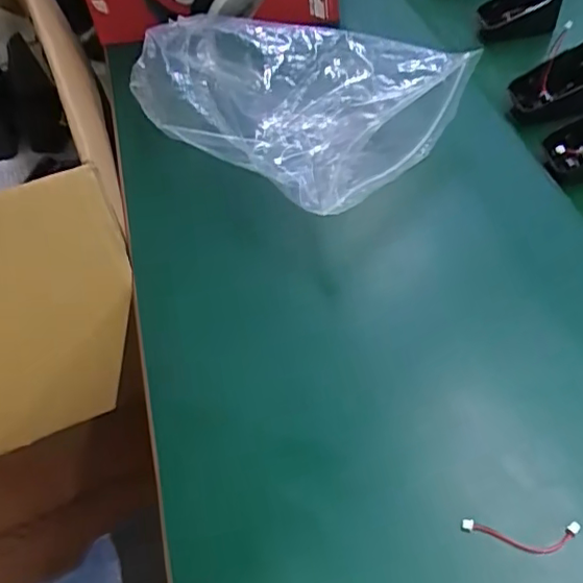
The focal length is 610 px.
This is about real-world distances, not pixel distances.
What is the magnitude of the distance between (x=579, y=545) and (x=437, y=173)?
0.922 ft

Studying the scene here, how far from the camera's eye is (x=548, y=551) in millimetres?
277

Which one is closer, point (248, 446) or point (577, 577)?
point (577, 577)

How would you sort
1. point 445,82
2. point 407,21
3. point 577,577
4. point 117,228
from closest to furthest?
point 577,577 → point 117,228 → point 445,82 → point 407,21

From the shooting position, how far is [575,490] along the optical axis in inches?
11.55

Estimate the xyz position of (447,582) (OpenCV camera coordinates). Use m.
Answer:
(0.070, 0.131, 0.272)

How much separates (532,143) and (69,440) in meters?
0.469

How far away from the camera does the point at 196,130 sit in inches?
18.52

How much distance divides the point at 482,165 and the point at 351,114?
111 millimetres

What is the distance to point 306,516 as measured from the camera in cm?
30.0

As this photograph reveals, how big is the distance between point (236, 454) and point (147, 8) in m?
0.415

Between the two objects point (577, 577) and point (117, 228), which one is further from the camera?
point (117, 228)

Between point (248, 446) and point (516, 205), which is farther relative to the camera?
point (516, 205)

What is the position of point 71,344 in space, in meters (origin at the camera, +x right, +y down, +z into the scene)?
(-0.148, 0.036, 0.410)

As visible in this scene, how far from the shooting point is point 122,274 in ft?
1.332

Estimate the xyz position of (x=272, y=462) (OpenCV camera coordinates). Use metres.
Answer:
(-0.010, 0.090, 0.321)

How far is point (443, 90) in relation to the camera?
44.3cm

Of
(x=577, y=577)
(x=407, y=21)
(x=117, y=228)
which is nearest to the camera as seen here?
(x=577, y=577)

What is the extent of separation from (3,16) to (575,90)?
644 mm

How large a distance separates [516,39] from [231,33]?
276 millimetres

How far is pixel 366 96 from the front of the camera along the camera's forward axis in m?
0.449

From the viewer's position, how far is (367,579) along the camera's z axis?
277mm

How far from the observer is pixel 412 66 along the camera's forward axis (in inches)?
17.81
